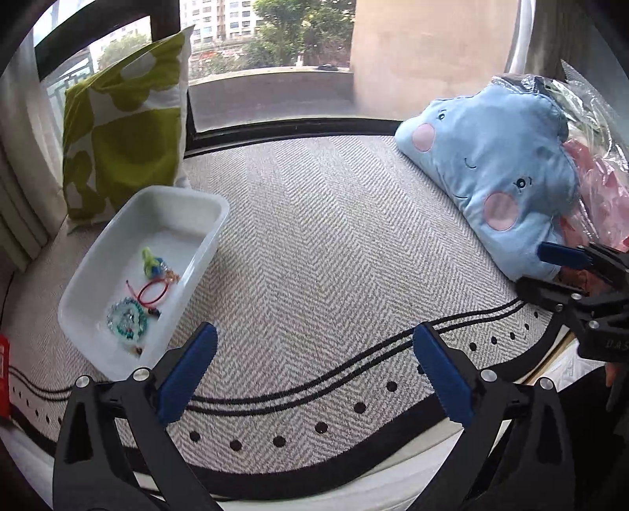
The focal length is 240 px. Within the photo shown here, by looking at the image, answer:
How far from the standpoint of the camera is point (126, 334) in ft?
0.815

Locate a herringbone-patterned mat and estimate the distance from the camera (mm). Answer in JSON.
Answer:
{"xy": [315, 244], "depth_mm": 371}

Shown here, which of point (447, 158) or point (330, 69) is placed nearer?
point (447, 158)

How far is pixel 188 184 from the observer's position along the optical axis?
42.8 cm

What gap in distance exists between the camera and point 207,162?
1.653ft

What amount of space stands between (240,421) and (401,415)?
0.186 meters

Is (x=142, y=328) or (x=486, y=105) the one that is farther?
(x=486, y=105)

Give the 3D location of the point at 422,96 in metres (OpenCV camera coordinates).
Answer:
(0.365, -0.533, 0.621)

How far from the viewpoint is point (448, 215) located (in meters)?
0.436

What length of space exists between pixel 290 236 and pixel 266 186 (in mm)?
139

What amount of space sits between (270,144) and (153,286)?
0.428 m

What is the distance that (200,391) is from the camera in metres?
0.231

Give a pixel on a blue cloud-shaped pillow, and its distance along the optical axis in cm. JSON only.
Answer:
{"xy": [495, 177], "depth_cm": 32.3}

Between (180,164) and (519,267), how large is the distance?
0.643 metres

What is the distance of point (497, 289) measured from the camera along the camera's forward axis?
334mm

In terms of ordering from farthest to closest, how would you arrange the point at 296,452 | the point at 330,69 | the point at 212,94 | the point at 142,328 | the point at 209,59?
1. the point at 330,69
2. the point at 212,94
3. the point at 209,59
4. the point at 142,328
5. the point at 296,452

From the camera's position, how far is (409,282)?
0.339m

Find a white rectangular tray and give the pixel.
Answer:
(197, 252)

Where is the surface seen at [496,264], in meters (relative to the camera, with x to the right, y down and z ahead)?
(0.345, 0.016, 0.362)

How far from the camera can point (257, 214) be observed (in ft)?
1.326
